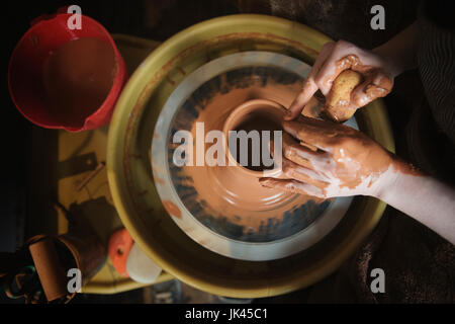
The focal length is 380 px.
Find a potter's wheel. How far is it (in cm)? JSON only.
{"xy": [149, 187], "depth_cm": 61.4}
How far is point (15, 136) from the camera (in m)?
0.666
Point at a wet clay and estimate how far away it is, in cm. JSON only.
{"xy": [239, 178], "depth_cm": 49.2}
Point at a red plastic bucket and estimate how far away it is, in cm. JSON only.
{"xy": [34, 73], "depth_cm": 59.2}
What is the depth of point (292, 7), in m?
0.581
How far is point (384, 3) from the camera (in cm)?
53.7
